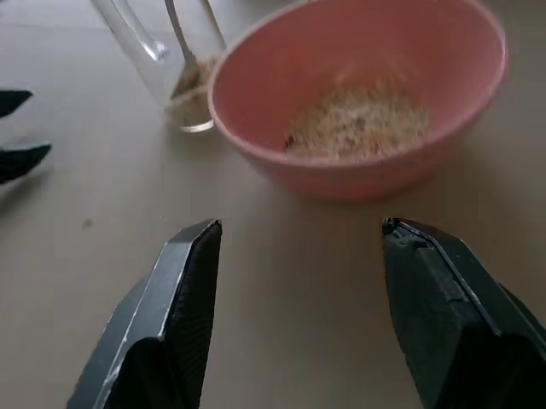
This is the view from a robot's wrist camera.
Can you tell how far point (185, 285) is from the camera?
66 mm
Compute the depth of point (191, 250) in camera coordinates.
74 mm
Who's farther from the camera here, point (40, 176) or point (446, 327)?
point (40, 176)
